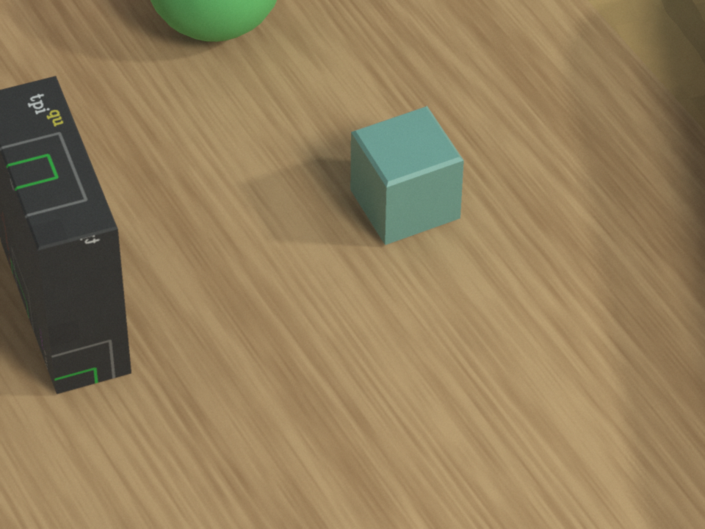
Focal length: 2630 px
Q: Calculate the distance from the box at (60, 239) to the block at (406, 175). Roughly is fine. Say it as you would aloud.
A: Fifteen centimetres.
Q: Range to the box at (60, 239)? Roughly is fine. Say it as you would aloud.
A: Ninety-one centimetres.
Q: Judging from the image, how far is the surface at (42, 247) from the surface at (56, 172)? Roughly is fine. Say it as you would aloud.
A: Three centimetres.
